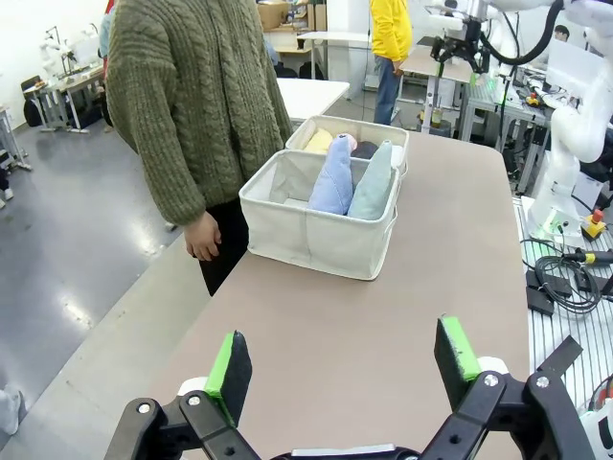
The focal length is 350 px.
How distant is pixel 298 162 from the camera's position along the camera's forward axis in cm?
79.8

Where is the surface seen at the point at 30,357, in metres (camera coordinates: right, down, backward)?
(-1.507, 0.680, -1.397)

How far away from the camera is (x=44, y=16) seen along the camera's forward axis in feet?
11.401

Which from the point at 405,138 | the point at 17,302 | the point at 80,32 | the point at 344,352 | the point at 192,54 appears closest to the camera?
the point at 344,352

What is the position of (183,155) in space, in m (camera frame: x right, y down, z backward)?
(-0.258, -0.167, -0.699)

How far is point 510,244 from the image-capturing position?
0.721m

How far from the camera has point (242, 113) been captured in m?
0.742

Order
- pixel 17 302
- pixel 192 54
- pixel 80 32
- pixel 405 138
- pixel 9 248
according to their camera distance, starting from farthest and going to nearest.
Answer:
pixel 80 32 → pixel 9 248 → pixel 17 302 → pixel 405 138 → pixel 192 54

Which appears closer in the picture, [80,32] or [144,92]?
[144,92]

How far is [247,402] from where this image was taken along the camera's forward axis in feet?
1.568

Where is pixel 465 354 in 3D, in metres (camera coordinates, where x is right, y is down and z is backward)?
(0.056, 0.042, -0.107)

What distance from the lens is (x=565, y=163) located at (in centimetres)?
81.3

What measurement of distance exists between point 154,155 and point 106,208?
2211 millimetres

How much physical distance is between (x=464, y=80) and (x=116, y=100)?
6.569ft

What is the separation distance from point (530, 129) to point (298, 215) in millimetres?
2649

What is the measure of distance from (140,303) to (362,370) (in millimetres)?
1544

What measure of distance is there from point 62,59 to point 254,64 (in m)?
4.990

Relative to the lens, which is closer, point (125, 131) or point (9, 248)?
point (125, 131)

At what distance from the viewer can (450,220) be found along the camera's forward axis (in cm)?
79.2

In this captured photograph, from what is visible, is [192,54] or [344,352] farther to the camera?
[192,54]

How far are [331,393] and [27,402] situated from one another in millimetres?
1716

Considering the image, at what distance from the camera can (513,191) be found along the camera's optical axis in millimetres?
2501

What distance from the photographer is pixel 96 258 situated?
1.997 m
